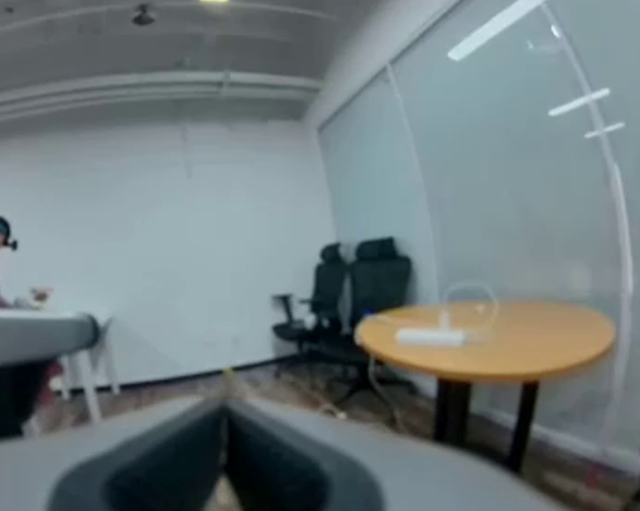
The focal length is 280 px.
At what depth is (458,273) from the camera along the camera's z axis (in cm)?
171.9

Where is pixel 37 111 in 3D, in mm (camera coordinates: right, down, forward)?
(-2249, -1306, 1395)

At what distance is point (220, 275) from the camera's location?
2.405 metres

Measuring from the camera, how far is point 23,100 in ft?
4.045

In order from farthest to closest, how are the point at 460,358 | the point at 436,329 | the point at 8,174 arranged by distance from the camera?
1. the point at 8,174
2. the point at 436,329
3. the point at 460,358

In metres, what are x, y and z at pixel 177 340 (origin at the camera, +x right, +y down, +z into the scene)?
(-1.224, 0.773, 2.179)

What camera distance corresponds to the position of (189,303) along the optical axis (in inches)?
88.67

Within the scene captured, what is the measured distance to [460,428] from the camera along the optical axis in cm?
111.6

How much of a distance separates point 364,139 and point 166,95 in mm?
1697

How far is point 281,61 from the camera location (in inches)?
108.16

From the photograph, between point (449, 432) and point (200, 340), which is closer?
point (449, 432)

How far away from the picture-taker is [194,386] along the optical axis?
208.7 cm

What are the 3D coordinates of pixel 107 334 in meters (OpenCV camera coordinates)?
(-1.787, 0.710, 1.872)

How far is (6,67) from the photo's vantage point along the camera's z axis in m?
1.237

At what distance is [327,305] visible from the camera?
2.495 m

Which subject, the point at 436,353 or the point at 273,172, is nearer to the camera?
the point at 436,353

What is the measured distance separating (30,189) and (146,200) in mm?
1163

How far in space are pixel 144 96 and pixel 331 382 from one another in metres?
2.872

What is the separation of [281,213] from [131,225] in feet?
4.692

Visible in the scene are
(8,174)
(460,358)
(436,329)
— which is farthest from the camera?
(8,174)

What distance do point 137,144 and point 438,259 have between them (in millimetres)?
2639

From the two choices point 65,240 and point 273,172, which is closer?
point 65,240

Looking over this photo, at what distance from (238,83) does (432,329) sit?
2.363m
